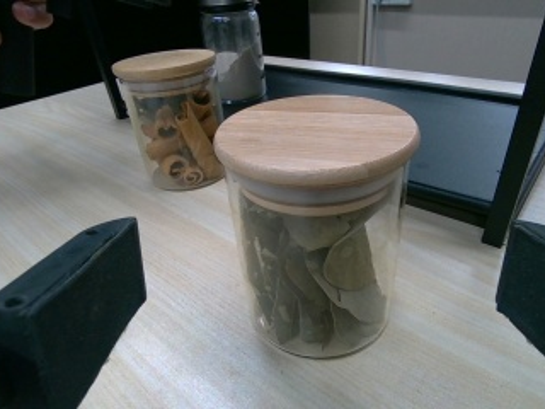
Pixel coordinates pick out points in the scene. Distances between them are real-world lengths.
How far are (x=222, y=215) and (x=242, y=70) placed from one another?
195mm

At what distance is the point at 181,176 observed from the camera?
0.847 feet

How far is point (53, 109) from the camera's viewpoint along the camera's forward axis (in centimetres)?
46.6

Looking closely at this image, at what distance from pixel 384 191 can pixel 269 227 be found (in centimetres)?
3.7

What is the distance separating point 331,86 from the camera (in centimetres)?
41.4

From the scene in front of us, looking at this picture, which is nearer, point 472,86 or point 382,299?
point 382,299

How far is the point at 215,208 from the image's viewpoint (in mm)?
243

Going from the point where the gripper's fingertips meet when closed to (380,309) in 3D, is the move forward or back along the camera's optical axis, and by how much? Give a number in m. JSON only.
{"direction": "forward", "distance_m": 0.033}

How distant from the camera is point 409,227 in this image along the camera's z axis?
0.21 meters

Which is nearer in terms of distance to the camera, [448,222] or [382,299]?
[382,299]

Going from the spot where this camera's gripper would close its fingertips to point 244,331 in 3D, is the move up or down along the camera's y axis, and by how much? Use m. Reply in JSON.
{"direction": "down", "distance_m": 0.045}

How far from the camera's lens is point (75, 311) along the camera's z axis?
6.9cm

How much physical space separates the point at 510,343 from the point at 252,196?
0.401 ft

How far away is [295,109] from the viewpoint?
0.14 meters

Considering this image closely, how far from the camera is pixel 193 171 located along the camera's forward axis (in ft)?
0.84

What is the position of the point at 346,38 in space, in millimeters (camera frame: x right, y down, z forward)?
(359, -803, 1779)

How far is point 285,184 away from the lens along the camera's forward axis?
0.10 meters

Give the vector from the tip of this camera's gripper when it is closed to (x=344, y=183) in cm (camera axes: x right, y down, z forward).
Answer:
(0.7, -1.5, -1.1)

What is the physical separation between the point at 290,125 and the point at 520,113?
0.11 meters

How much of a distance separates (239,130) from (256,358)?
0.09m

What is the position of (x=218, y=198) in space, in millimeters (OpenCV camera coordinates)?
(-36, -4, 253)

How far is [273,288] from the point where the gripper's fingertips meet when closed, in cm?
3.1

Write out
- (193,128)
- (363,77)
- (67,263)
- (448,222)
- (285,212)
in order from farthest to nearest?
(363,77) > (193,128) > (448,222) > (285,212) > (67,263)

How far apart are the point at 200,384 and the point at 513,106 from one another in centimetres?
34.0

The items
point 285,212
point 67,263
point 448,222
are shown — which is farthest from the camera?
point 448,222

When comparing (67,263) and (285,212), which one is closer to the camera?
(67,263)

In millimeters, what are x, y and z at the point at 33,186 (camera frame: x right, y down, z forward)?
(-186, -14, 292)
